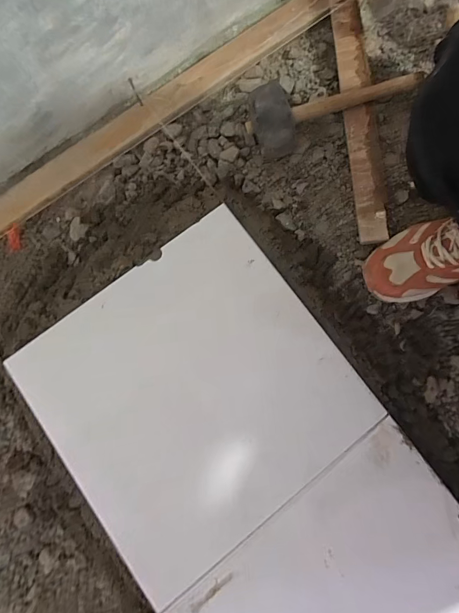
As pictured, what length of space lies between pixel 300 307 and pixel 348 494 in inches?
10.55

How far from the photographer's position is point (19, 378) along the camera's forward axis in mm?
574

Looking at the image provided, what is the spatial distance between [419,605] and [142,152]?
80.4cm

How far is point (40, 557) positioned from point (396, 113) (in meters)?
0.934

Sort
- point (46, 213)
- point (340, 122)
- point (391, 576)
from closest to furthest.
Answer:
1. point (391, 576)
2. point (340, 122)
3. point (46, 213)

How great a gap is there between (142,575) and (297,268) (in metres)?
0.471

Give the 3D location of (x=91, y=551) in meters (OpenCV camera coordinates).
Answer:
(-0.191, 0.342, 0.605)

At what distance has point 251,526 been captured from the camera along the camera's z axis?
0.538m

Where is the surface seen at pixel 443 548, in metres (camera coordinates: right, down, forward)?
(0.298, 0.322, 0.509)

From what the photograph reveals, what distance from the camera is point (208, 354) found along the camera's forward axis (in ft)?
1.842

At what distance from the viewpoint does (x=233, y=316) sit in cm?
55.7

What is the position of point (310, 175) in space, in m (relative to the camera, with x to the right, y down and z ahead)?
(0.150, -0.243, 0.594)

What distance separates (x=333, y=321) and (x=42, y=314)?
1.464ft

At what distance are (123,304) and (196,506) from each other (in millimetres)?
302

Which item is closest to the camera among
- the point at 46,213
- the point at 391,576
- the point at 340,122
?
the point at 391,576

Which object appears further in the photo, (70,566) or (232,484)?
(70,566)

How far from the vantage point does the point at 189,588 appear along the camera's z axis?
1.809 ft

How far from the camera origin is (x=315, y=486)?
53.4cm

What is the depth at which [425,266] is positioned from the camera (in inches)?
19.47

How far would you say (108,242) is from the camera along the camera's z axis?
59.0 centimetres

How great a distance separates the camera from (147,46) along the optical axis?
0.559 meters

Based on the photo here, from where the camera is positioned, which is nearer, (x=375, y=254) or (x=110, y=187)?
(x=375, y=254)

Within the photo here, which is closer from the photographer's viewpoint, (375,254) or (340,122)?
(375,254)
